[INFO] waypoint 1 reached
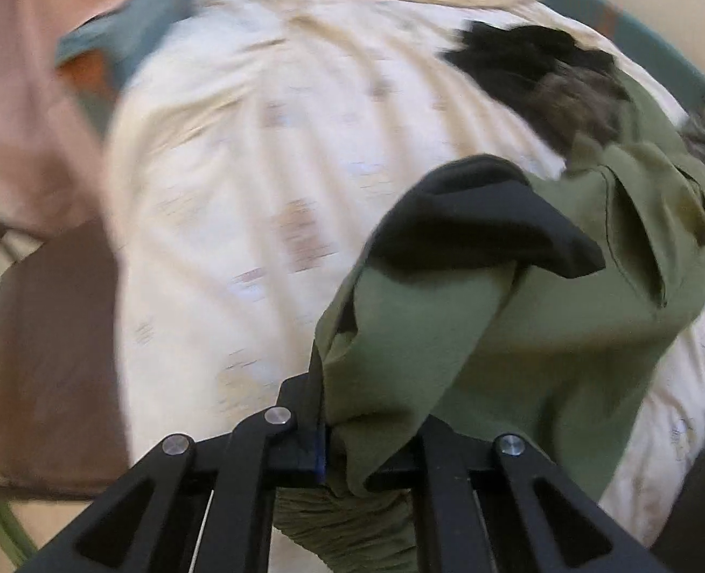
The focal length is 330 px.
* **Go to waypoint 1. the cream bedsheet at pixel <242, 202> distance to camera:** 12 inches
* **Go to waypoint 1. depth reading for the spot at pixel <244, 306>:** 10 inches
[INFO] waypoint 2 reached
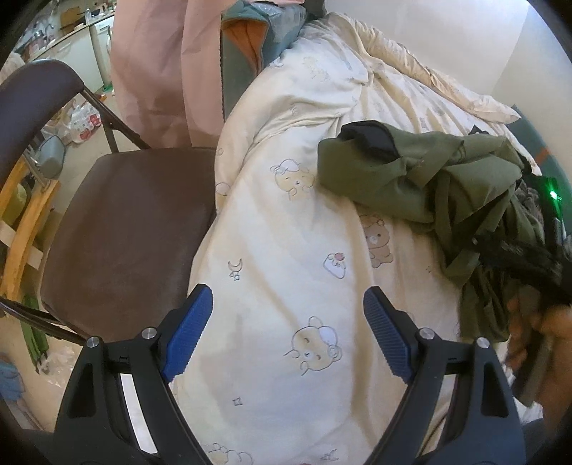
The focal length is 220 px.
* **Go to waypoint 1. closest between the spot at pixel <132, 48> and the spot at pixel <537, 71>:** the spot at pixel <132, 48>
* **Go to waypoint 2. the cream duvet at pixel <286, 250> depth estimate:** 8 inches
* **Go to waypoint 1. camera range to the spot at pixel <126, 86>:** 10 inches
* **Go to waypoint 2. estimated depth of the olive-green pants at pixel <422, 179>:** 8 inches
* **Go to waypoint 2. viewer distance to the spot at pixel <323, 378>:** 7 inches
